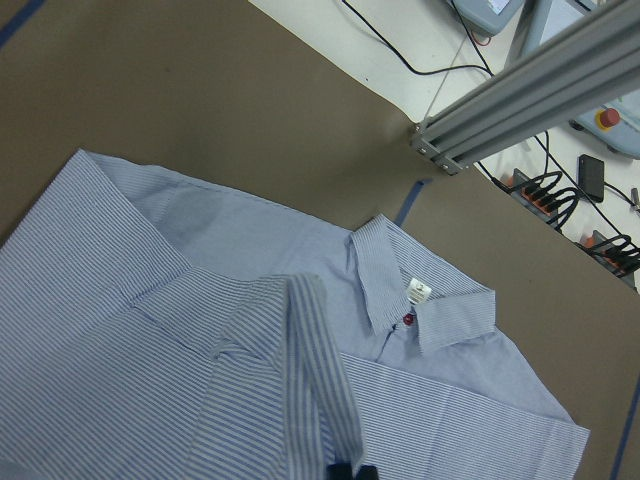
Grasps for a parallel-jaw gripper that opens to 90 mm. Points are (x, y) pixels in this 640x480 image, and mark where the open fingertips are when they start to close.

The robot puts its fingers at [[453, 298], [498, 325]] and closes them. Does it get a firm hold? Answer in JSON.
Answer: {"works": false, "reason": "finger_hits_object"}

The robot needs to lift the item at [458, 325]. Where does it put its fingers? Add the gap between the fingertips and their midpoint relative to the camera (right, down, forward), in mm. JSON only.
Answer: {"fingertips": [[446, 286], [462, 349]], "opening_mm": 69, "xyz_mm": [145, 81, 504]}

